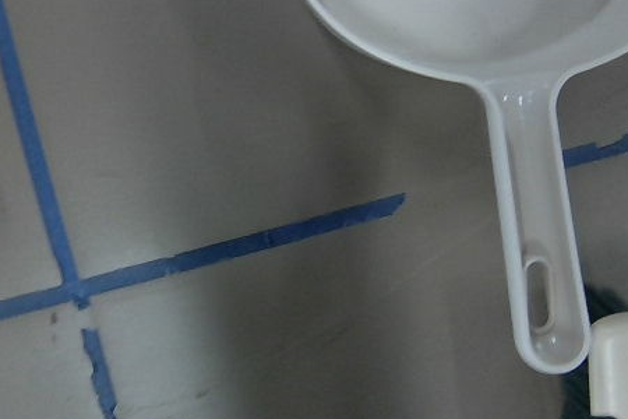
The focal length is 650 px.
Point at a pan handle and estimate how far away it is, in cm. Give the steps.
Position in the image: (549, 310)
Opposite edges: (518, 78), (560, 372)
Span in the image = √((560 - 518)² + (372 - 78)²) = 297 px
Physical span ≈ 13.1 cm
Distance = focal length · physical span / span in the image = 650 · 13.1 / 297 = 28.7 cm
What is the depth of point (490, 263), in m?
0.364
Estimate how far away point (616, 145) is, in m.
0.363
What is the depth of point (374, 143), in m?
0.354
